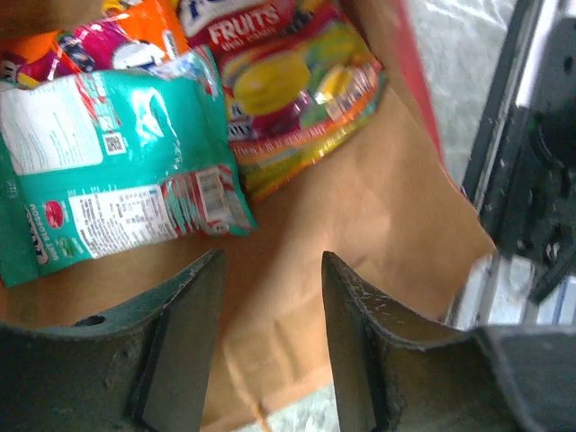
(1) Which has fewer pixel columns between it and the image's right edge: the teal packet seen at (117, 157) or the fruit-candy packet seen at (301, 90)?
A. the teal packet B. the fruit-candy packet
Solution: B. the fruit-candy packet
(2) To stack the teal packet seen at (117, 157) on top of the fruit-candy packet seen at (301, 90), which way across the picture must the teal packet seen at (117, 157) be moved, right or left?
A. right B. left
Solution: A. right
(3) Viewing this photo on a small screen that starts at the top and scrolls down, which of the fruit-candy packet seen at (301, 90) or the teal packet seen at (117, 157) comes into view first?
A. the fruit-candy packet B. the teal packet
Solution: A. the fruit-candy packet
